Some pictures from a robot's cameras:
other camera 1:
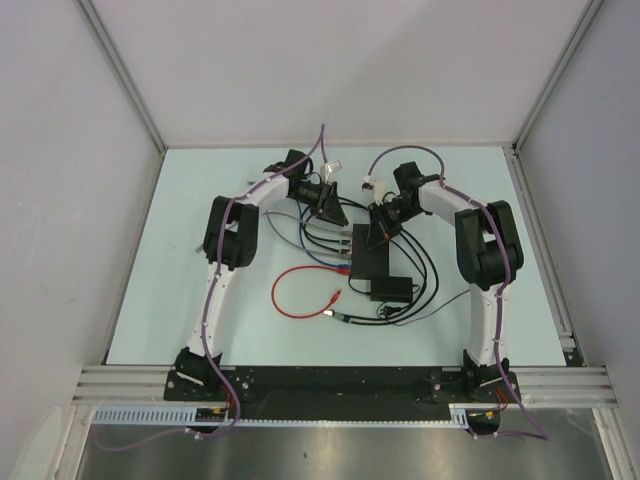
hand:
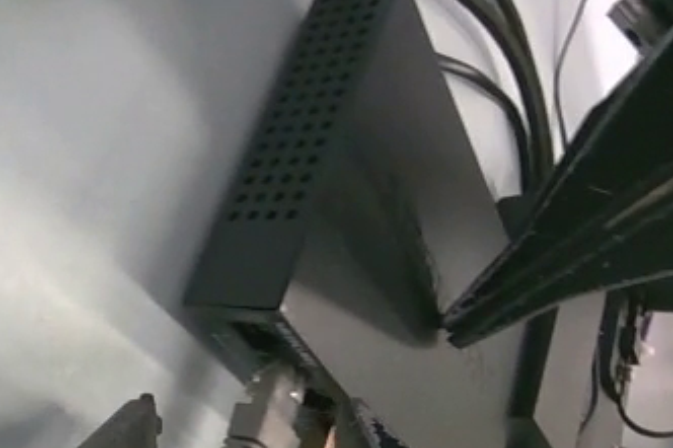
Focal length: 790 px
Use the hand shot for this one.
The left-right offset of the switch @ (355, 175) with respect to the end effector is 2.6 centimetres to the right.
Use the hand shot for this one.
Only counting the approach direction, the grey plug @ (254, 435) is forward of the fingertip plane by 0.6 centimetres.
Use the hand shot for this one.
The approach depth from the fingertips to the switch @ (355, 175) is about 6.1 centimetres.
